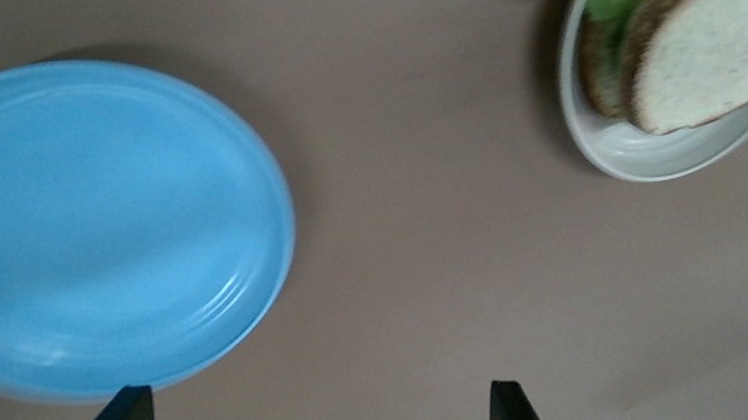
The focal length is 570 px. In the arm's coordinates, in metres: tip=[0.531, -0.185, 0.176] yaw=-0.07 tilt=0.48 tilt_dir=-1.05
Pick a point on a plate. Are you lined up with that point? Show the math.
Plate: pixel (91, 227)
Going straight down, the gripper lands at: (255, 161)
Offset right in the image ≈ -0.089 m
Offset up in the image ≈ -0.028 m
Image right, in the arm's axes = (cos(yaw), sin(yaw)) = (cos(-0.07), sin(-0.07)) = (0.998, -0.070)
Image up, in the arm's axes = (-sin(yaw), cos(yaw)) = (0.070, 0.998)
Move = offset right × image right + offset up × image up = -0.089 × (0.998, -0.070) + (-0.028) × (0.070, 0.998) = (-0.091, -0.022) m
New position = tip + move = (0.531, -0.185) + (-0.091, -0.022) = (0.440, -0.207) m
Distance to move = √((-0.091)² + (-0.022)²) = 0.094 m
Lined up (within 0.02 m)? 0.094 ≥ 0.02, so no
